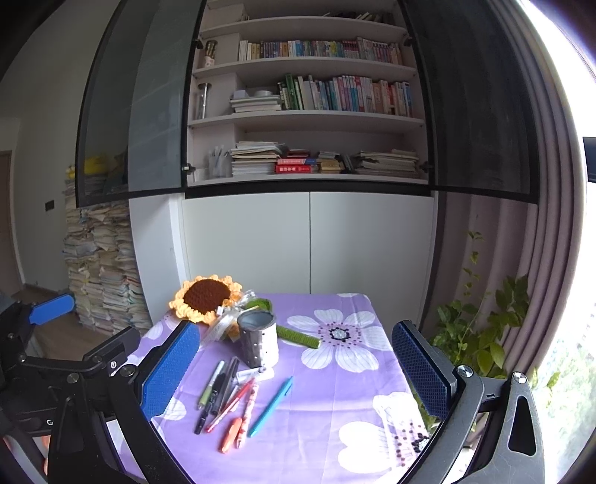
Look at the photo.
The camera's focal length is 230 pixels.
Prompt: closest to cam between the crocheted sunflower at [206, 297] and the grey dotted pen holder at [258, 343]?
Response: grey dotted pen holder

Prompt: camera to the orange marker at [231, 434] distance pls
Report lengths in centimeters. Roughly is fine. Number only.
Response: 24

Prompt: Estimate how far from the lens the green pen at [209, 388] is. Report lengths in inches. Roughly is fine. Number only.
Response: 13

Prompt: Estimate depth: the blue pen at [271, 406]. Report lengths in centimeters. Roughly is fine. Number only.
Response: 30

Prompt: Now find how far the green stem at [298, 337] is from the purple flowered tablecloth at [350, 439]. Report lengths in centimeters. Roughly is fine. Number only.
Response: 25

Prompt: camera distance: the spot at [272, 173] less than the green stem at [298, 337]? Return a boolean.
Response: False

